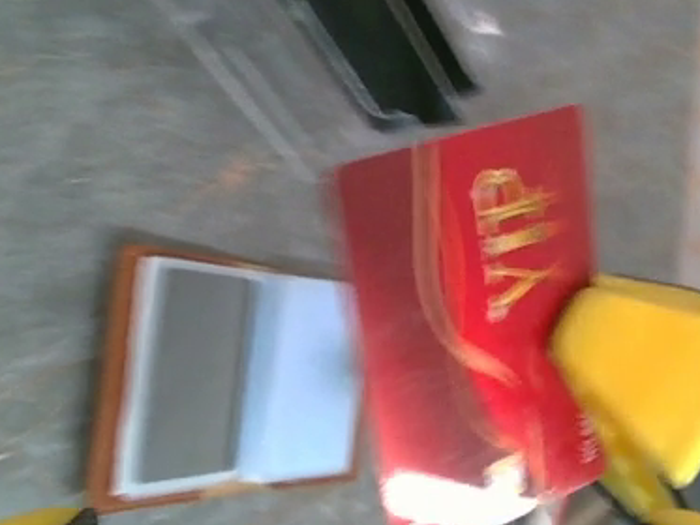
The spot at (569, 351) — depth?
About 14.7 centimetres
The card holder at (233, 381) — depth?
About 32.3 centimetres
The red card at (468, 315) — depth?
About 13.8 centimetres
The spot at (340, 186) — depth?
About 12.4 centimetres
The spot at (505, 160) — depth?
About 13.4 centimetres
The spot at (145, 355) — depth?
About 28.9 centimetres
